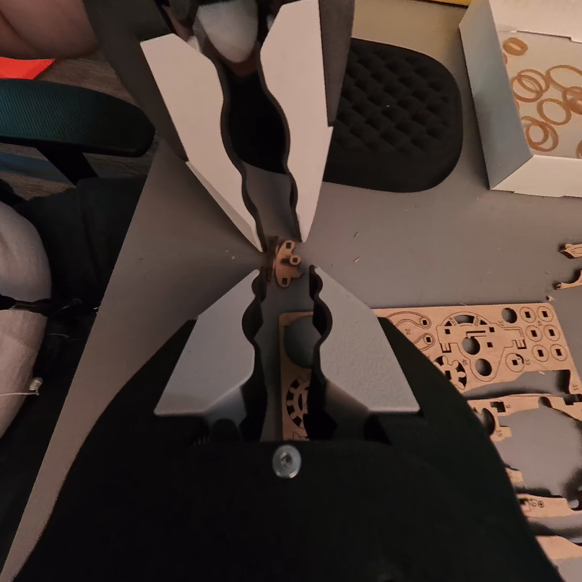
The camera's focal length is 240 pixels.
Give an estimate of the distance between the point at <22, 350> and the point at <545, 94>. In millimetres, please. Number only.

520

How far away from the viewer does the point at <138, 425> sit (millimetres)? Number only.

60

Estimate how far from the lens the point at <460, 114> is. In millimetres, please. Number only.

183

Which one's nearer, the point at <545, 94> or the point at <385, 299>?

point at <385, 299>

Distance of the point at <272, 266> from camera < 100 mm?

no

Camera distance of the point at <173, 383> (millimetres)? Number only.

70

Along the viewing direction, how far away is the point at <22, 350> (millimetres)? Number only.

222

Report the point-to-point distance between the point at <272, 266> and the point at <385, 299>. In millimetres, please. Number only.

76

